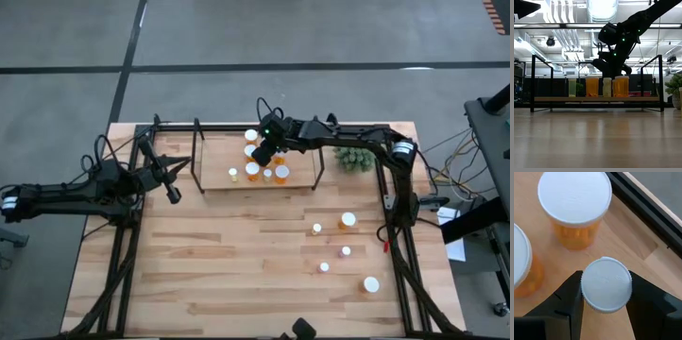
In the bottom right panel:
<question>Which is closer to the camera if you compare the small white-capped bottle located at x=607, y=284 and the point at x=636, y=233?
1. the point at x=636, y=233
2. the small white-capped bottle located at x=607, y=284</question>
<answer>2</answer>
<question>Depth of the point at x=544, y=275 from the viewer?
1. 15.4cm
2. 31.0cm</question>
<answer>1</answer>
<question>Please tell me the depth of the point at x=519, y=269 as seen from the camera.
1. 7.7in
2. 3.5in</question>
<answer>2</answer>
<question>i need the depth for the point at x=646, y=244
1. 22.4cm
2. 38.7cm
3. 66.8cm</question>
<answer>1</answer>
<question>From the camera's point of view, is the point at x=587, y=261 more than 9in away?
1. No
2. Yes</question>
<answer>1</answer>
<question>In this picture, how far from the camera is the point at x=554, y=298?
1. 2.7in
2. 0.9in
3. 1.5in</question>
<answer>1</answer>
